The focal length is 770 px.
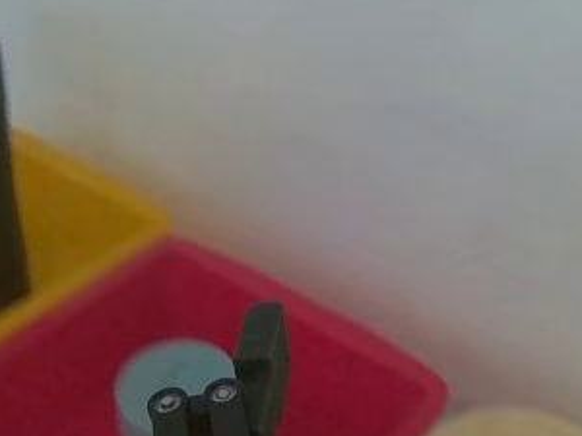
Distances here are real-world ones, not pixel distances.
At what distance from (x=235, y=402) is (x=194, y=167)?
31.3 centimetres

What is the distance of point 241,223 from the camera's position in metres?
0.452

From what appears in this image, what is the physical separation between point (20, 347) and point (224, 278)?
97mm

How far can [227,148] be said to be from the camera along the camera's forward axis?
431 millimetres

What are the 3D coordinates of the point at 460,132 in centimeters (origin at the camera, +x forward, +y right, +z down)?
(33.1, 7.5, -3.8)

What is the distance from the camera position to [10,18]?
19.53 inches

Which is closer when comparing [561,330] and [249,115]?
[561,330]

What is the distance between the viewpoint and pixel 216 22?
0.393 meters

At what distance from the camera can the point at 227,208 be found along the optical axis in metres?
0.453

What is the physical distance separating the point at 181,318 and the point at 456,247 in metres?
0.157

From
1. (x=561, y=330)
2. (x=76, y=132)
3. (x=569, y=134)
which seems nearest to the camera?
(x=569, y=134)

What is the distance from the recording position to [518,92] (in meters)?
0.303

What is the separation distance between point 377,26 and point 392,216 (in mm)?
97

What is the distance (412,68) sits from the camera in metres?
0.331

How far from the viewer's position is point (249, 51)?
38.8cm

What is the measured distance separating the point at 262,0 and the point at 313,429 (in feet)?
0.712

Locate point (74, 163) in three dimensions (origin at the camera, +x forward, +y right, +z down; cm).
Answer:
(47.0, -12.4, -3.2)

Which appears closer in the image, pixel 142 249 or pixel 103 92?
pixel 142 249

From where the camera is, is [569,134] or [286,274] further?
[286,274]

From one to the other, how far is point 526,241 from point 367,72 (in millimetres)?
106

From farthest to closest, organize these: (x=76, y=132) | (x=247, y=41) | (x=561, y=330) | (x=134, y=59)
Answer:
(x=76, y=132)
(x=134, y=59)
(x=247, y=41)
(x=561, y=330)

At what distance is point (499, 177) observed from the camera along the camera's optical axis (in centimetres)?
33.0

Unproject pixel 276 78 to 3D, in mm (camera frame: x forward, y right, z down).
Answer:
(385, -7, -70)
